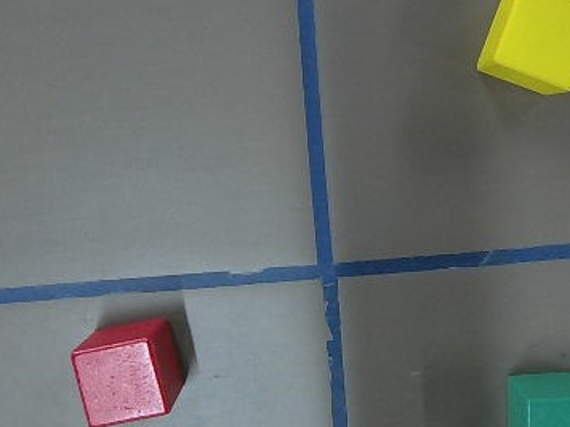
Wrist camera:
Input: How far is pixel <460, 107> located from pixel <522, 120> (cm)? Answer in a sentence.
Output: As the crow flies, pixel <460, 107> to pixel <522, 120> is 4.1 cm.
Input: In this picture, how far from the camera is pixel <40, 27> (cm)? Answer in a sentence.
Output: The camera is separated from pixel <40, 27> by 47.1 cm.
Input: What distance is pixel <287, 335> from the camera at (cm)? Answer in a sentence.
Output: From the viewpoint of this photo, pixel <287, 335> is 48.6 cm away.
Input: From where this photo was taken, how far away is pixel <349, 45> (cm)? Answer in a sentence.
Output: Pixel <349, 45> has a depth from the camera of 46.5 cm.
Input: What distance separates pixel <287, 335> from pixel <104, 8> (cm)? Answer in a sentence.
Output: The real-world distance between pixel <287, 335> and pixel <104, 8> is approximately 23.4 cm.
